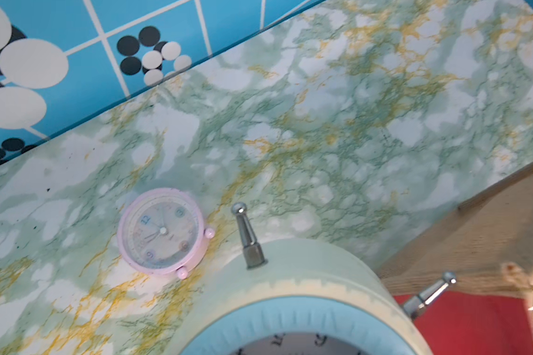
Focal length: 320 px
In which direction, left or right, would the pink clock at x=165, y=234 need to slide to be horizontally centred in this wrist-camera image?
right

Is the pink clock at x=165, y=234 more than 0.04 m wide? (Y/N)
Y

